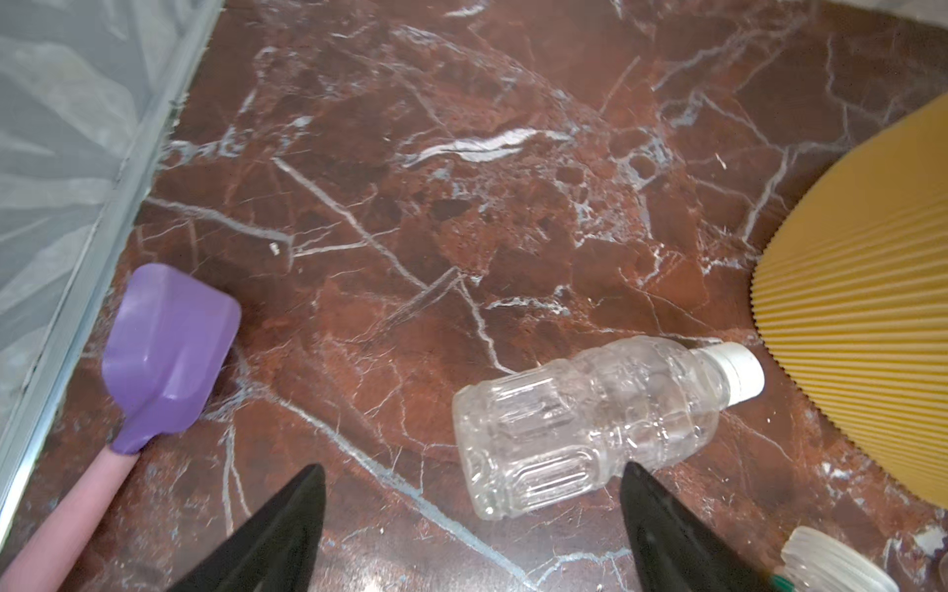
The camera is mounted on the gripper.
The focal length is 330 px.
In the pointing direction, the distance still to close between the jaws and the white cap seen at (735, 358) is eight centimetres.
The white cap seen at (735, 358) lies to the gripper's right.
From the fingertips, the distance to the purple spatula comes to twenty centimetres.
